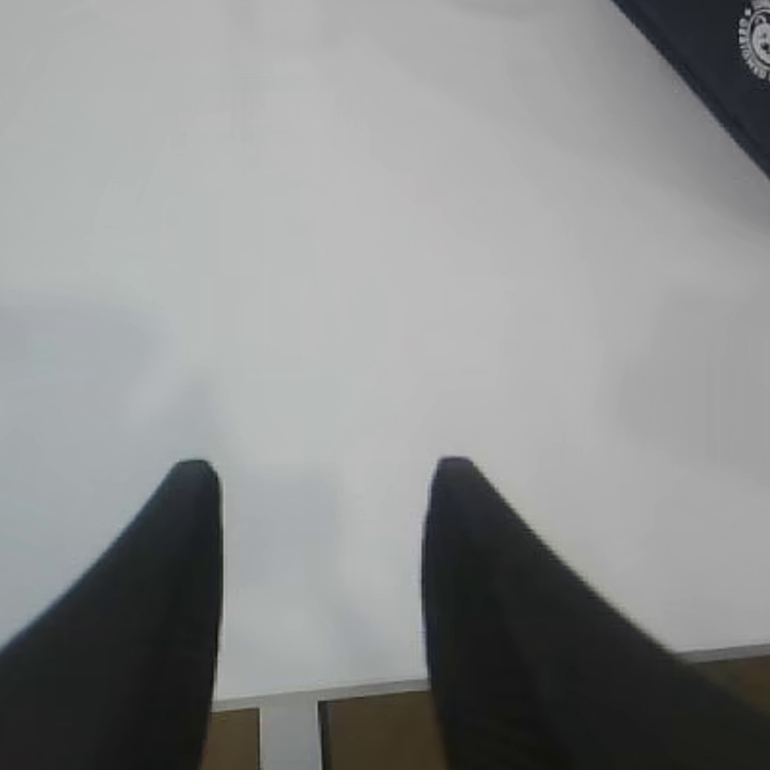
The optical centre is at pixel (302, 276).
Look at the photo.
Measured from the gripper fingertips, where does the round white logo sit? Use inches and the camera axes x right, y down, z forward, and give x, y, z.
(7.4, -5.3, 10.7)
